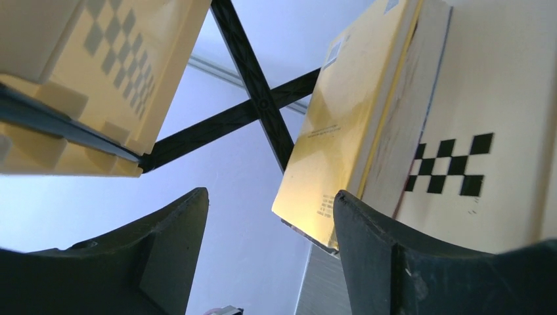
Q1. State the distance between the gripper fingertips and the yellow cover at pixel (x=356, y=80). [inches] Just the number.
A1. 5.5

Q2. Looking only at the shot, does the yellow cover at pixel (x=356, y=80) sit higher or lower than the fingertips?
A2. higher

